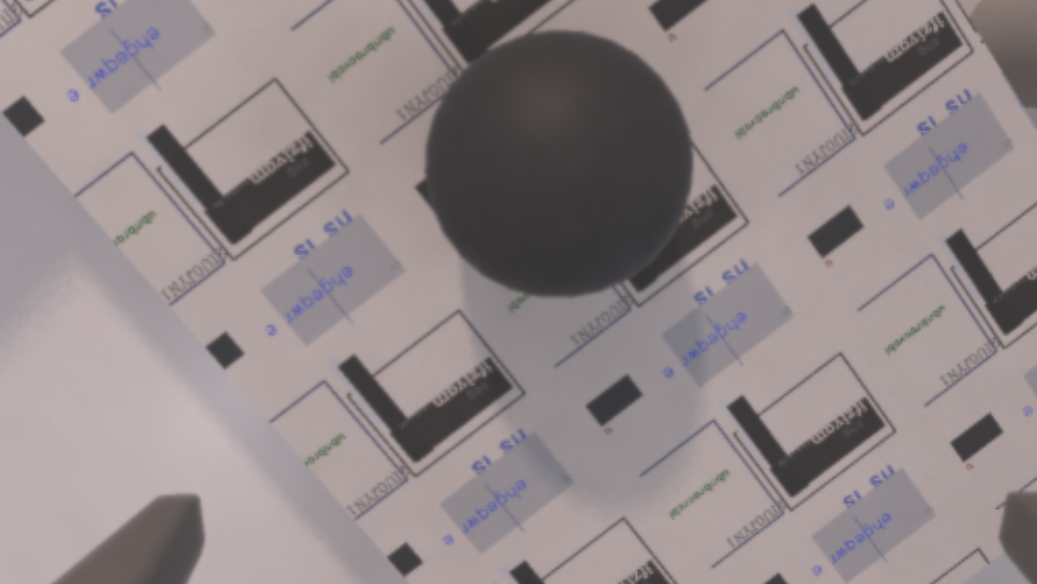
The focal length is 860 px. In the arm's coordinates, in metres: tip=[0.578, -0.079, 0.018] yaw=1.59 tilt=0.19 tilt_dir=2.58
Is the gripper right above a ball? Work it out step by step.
Ball: pixel (559, 164)
Going straight down, the gripper lands at: (515, 328)
Error right in the image ~ 0.001 m
Error up in the image ~ 0.033 m
Image right, in the arm's axes = (cos(yaw), sin(yaw)) = (cos(1.59), sin(1.59)) = (-0.019, 1.000)
Image up, in the arm's axes = (-sin(yaw), cos(yaw)) = (-1.000, -0.019)
Move = error right * image right + error up * image up = 0.001 * (-0.019, 1.000) + 0.033 * (-1.000, -0.019) = (-0.033, 0.000) m
Target = tip + move = (0.578, -0.079) + (-0.033, 0.000) = (0.545, -0.079) m
Distance to move = sqrt((-0.033)**2 + 0.000**2) = 0.033 m
Lined up (within 0.02 m)? 0.033 >= 0.02, so no
